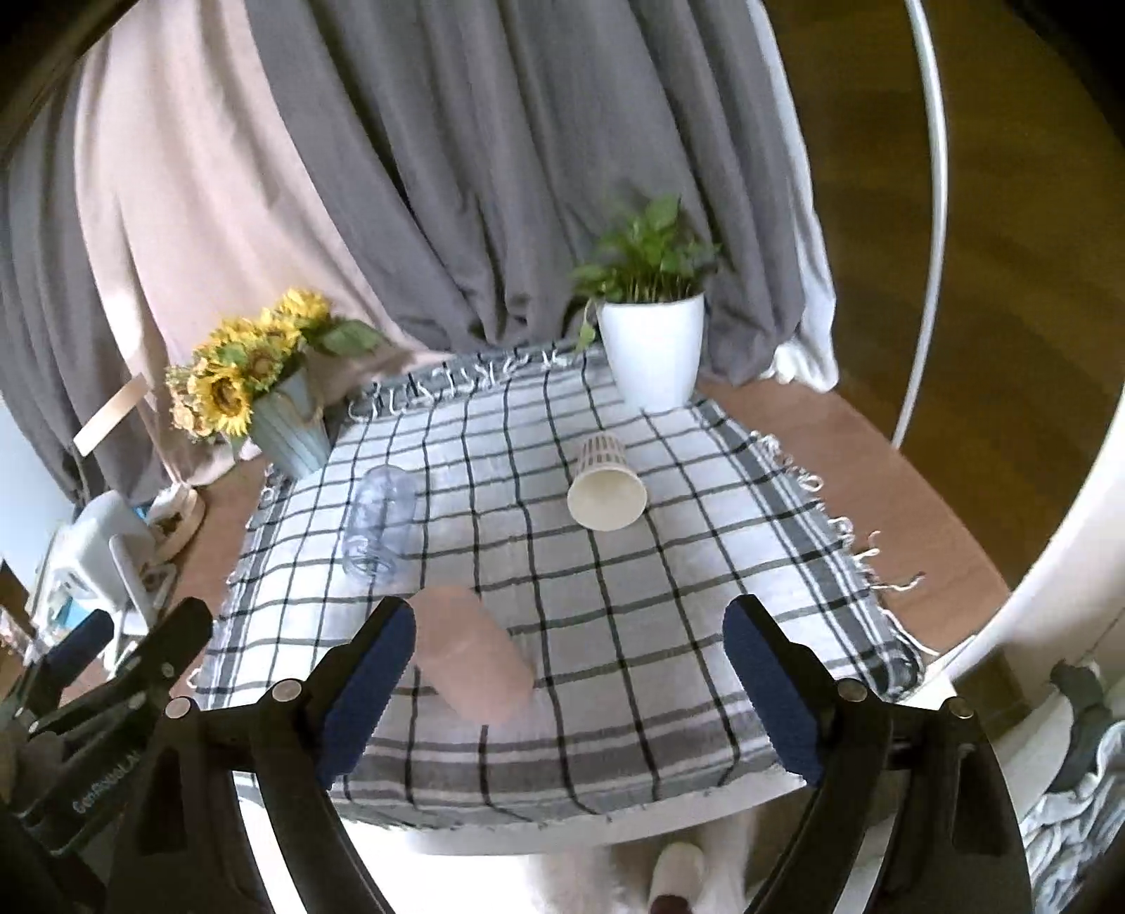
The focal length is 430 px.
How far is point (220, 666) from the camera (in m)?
0.34
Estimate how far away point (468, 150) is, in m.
0.48
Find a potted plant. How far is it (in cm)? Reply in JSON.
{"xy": [642, 280], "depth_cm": 48.5}
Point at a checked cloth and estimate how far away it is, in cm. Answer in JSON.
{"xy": [638, 712], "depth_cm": 28.4}
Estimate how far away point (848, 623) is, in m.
0.30
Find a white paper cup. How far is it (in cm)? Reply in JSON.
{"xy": [607, 496], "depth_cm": 40.6}
